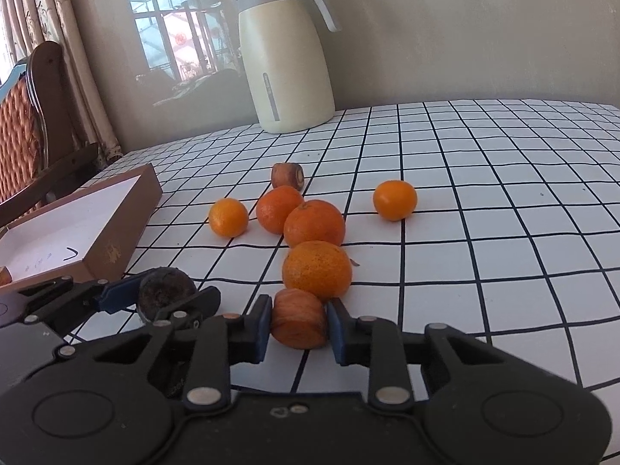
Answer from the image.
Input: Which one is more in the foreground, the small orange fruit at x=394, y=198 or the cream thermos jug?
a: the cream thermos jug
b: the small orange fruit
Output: b
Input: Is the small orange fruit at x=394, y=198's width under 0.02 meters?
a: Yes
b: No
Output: b
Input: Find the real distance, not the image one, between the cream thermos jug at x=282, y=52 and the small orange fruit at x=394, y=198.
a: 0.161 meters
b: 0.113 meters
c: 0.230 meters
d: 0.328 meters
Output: d
